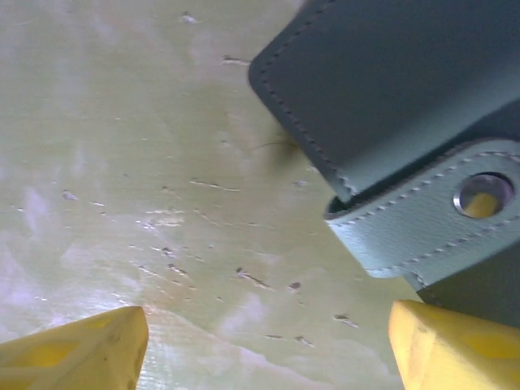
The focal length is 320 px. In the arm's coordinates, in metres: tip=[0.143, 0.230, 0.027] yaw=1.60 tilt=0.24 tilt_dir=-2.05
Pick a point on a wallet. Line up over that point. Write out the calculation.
Wallet: pixel (390, 89)
Spot straight below the gripper: (278, 284)
Gap right in the picture ~ 0.029 m
Gap up in the picture ~ 0.063 m
Picture right, in the arm's axes = (cos(yaw), sin(yaw)) = (cos(1.60), sin(1.60)) = (-0.029, 1.000)
Picture up, in the arm's axes = (-sin(yaw), cos(yaw)) = (-1.000, -0.029)
Move = gap right * picture right + gap up * picture up = 0.029 * (-0.029, 1.000) + 0.063 * (-1.000, -0.029) = (-0.064, 0.027) m
Target = tip + move = (0.143, 0.230) + (-0.064, 0.027) = (0.079, 0.257) m
Length of the move = sqrt((-0.064)**2 + 0.027**2) = 0.069 m
Lined up before the move (within 0.02 m)? 0.069 >= 0.02, so no
